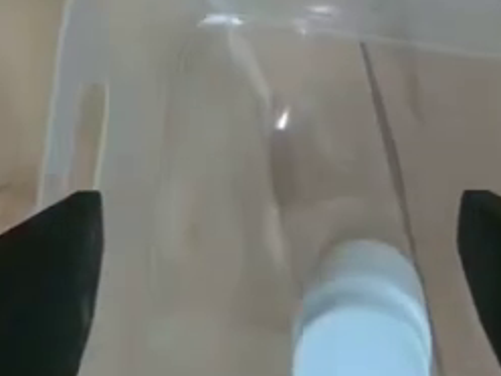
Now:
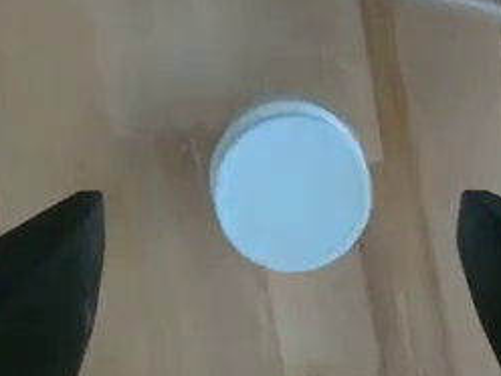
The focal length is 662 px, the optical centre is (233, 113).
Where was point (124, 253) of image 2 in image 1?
out of view
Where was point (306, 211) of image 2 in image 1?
out of view
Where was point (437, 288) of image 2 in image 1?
out of view
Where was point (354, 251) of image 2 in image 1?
out of view
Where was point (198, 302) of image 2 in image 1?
out of view
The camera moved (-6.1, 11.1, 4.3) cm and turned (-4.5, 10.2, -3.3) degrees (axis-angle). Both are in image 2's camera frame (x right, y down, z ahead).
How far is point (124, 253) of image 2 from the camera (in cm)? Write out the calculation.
In image 1: out of view, so can't triangulate
Depth ≈ 23.3 cm
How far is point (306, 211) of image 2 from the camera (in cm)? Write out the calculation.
In image 1: out of view, so can't triangulate
Depth ≈ 15.8 cm
